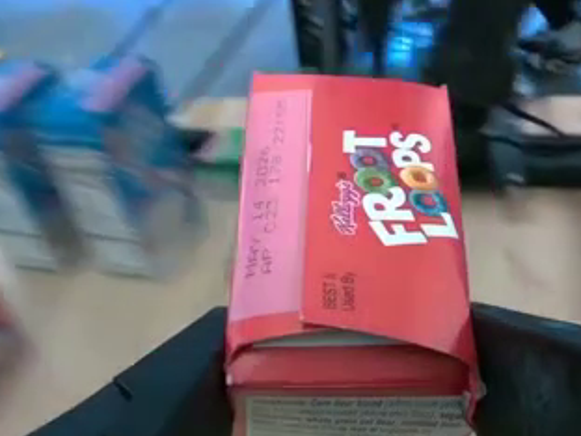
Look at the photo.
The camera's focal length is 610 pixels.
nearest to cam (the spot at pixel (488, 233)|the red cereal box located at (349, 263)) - the red cereal box located at (349, 263)
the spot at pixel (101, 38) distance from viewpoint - 3410 mm
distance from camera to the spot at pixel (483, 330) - 91 mm
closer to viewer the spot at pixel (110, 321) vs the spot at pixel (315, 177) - the spot at pixel (315, 177)
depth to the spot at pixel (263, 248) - 101 mm
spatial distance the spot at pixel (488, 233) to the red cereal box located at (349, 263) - 533 mm
